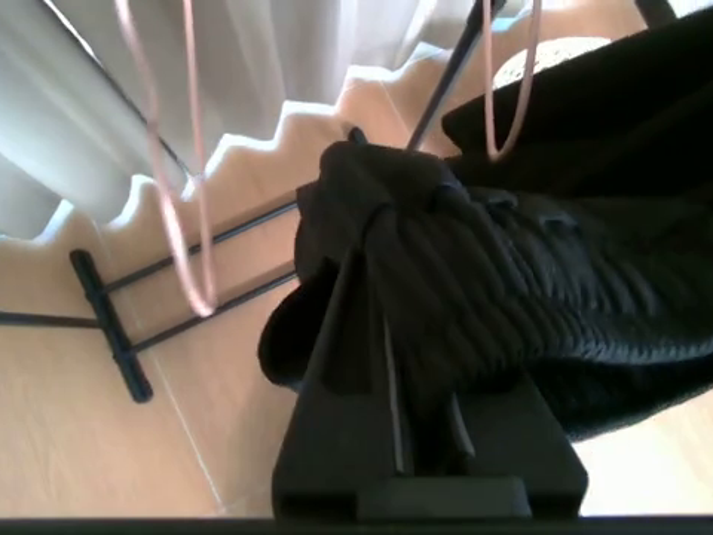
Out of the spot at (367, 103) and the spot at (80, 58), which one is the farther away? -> the spot at (367, 103)
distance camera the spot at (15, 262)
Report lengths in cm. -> 112.8 cm
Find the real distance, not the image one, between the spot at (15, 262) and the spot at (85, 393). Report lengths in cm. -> 34.5 cm
